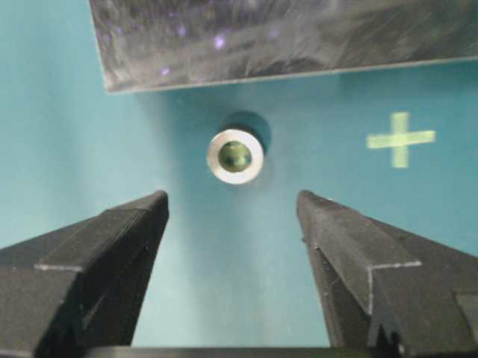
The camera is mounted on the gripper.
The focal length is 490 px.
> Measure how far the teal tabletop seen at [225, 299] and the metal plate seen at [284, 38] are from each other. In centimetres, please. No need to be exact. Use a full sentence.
The teal tabletop seen at [225, 299] and the metal plate seen at [284, 38] sit about 14 centimetres from each other.
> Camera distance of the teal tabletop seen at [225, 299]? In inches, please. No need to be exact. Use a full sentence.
The z-distance from the camera to the teal tabletop seen at [225, 299] is 10 inches.
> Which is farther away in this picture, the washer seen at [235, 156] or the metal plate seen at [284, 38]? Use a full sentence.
In this photo, of the washer seen at [235, 156] and the metal plate seen at [284, 38], the more distant one is the washer.
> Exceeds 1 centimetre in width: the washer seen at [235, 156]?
Yes.
